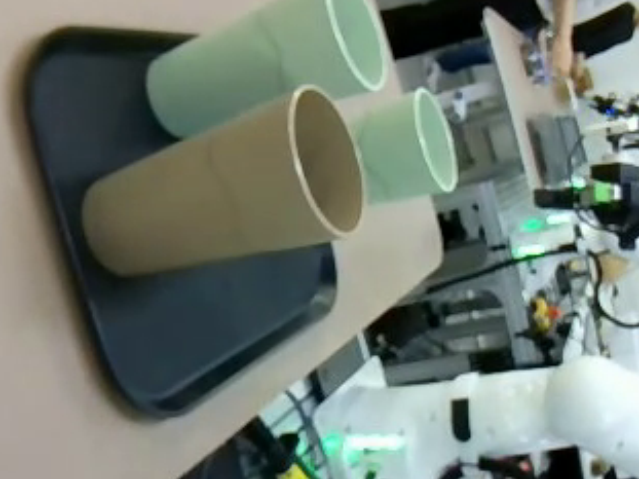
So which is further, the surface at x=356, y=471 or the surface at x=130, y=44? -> the surface at x=356, y=471
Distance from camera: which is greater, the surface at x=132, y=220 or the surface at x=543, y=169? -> the surface at x=543, y=169
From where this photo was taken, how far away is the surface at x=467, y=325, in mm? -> about 2754 mm
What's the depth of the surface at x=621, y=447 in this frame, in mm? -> about 802 mm
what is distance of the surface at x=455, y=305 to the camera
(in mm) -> about 2826 mm
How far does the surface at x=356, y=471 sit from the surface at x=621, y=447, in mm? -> about 339 mm
